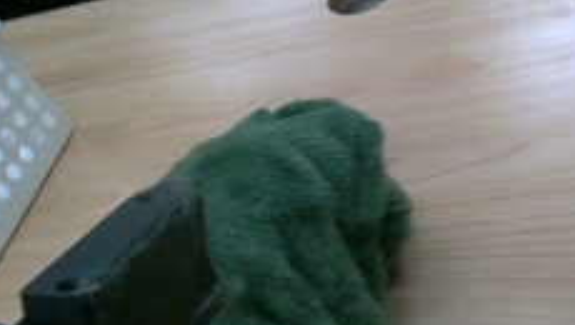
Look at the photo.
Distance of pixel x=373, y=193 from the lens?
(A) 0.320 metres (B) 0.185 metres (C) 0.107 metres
B
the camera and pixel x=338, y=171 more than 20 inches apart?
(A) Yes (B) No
B
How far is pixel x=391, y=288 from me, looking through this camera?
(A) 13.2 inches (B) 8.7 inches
B
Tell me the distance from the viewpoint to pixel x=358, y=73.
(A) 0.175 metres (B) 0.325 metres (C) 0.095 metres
B
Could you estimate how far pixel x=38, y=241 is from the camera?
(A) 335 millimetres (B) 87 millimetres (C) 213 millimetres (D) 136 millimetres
A
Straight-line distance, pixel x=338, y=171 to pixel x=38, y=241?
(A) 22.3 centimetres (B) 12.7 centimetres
A
